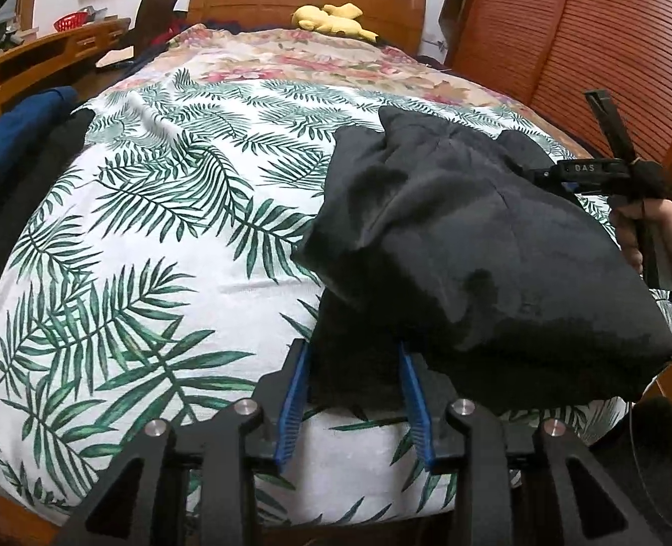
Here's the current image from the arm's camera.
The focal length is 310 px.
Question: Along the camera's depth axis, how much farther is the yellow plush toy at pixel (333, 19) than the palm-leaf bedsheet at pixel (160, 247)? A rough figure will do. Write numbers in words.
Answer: one hundred ten centimetres

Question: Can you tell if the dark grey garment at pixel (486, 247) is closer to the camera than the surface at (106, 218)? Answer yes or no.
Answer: yes

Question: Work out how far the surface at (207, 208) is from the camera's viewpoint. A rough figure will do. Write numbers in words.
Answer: twenty-one centimetres

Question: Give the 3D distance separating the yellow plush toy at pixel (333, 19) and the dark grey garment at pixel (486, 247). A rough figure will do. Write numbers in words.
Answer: one hundred eighty-one centimetres

